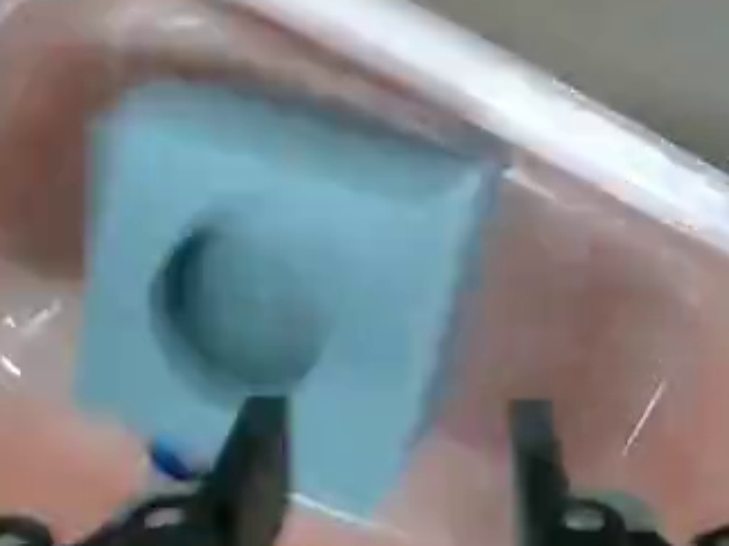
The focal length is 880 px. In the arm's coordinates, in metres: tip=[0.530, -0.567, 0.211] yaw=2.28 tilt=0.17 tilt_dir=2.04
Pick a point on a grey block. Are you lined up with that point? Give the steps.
Grey block: at (276, 283)
Where the gripper would land: (366, 269)
Offset right in the picture: about -0.027 m
Offset up in the picture: about -0.007 m
Picture right, in the arm's axes = (cos(yaw), sin(yaw)) = (cos(2.28), sin(2.28)) = (-0.651, 0.759)
Picture up, in the arm's axes = (-sin(yaw), cos(yaw)) = (-0.759, -0.651)
Move = offset right * picture right + offset up * picture up = -0.027 * (-0.651, 0.759) + (-0.007) * (-0.759, -0.651) = (0.023, -0.016) m
Target = tip + move = (0.530, -0.567) + (0.023, -0.016) = (0.553, -0.583) m
Distance to move = sqrt(0.023^2 + (-0.016)^2) = 0.028 m
Lined up (within 0.02 m)? 0.028 >= 0.02, so no
